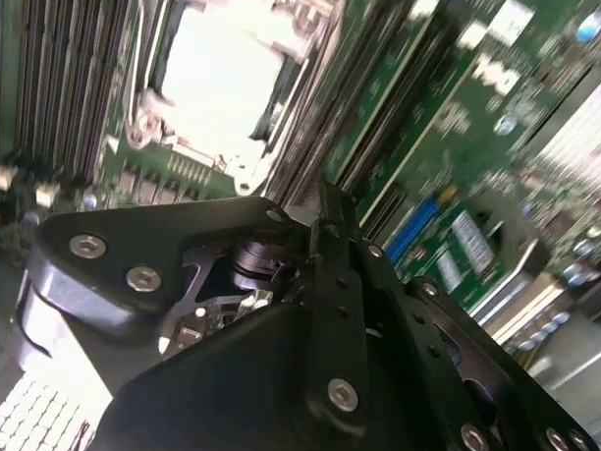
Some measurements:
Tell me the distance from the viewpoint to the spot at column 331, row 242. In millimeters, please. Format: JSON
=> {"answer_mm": 125}
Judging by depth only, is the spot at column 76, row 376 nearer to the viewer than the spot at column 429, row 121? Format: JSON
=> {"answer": true}
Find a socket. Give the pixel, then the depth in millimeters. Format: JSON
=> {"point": [221, 81], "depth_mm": 161}
